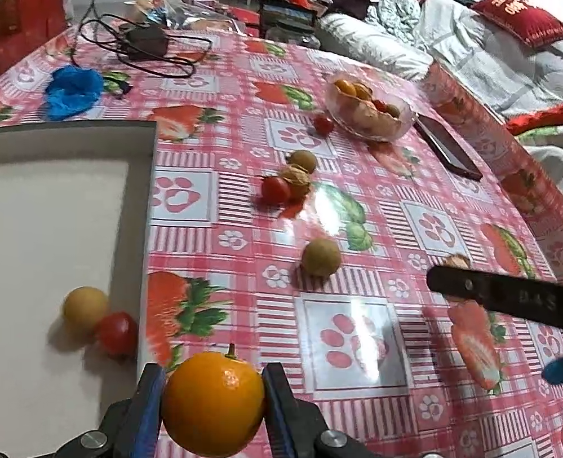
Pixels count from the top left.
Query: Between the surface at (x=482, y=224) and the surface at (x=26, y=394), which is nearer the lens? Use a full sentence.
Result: Checking the surface at (x=26, y=394) against the surface at (x=482, y=224), the one with less depth is the surface at (x=26, y=394).
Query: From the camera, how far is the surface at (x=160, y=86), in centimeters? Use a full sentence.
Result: Seen from the camera, the surface at (x=160, y=86) lies at a depth of 40.7 centimeters.
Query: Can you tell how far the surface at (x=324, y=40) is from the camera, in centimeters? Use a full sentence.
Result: The surface at (x=324, y=40) sits 232.1 centimeters from the camera.
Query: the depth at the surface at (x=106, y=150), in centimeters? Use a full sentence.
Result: Along the camera's viewing axis, the surface at (x=106, y=150) is 27.2 centimeters out.
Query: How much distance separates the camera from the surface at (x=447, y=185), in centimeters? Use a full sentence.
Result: From the lens, the surface at (x=447, y=185) is about 41.2 centimeters away.
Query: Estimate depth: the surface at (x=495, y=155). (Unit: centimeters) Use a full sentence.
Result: The surface at (x=495, y=155) is at a depth of 52.5 centimeters.
